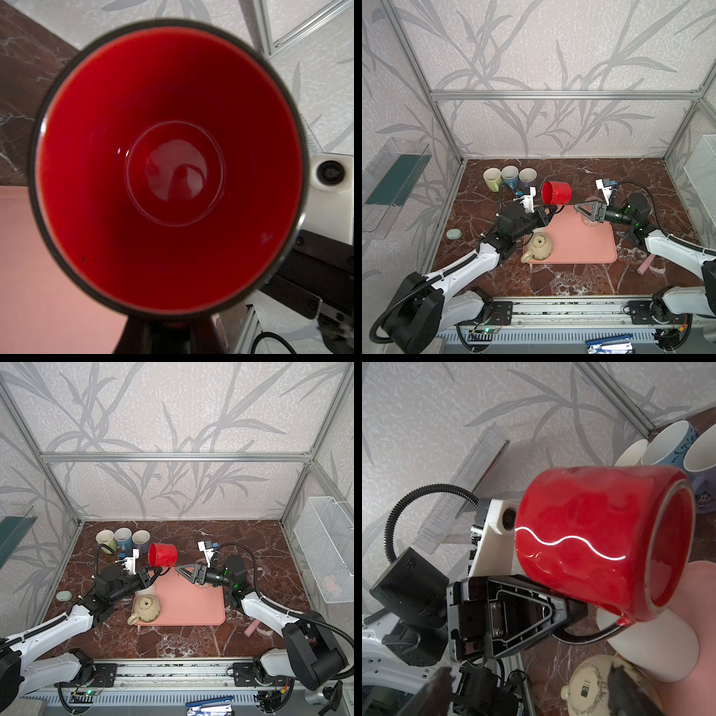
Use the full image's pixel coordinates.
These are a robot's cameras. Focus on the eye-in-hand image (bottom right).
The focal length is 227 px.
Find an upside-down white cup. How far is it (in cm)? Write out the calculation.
Location: (660, 647)
Opposite edges: (640, 667), (678, 616)
Apparent size = √((678 − 640)² + (667 − 616)²) = 64 px
Actual size ≈ 7.4 cm
Distance from the camera = focal length × actual size / apparent size = 227 × 7.4 / 64 = 26.2 cm
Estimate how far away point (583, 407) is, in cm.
68.5
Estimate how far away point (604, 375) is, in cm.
64.6
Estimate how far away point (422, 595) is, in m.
0.246
